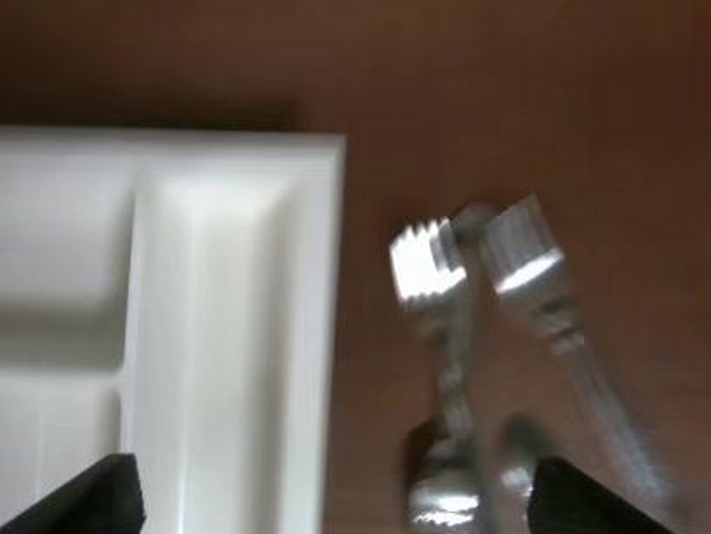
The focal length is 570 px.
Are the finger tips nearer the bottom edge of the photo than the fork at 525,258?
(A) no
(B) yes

(B) yes

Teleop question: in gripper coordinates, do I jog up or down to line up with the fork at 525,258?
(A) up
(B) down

(B) down

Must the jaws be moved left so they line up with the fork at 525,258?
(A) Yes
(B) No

(B) No

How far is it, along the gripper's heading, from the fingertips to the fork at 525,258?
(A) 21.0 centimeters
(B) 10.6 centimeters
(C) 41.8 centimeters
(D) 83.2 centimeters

(A) 21.0 centimeters

